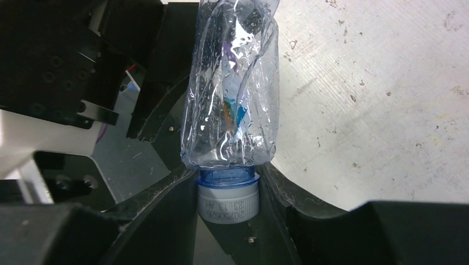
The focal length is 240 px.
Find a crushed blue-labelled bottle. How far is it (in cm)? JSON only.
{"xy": [230, 118], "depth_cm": 9.5}
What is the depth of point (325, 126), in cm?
35.8
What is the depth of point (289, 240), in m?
0.061
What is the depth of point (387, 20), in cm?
32.7
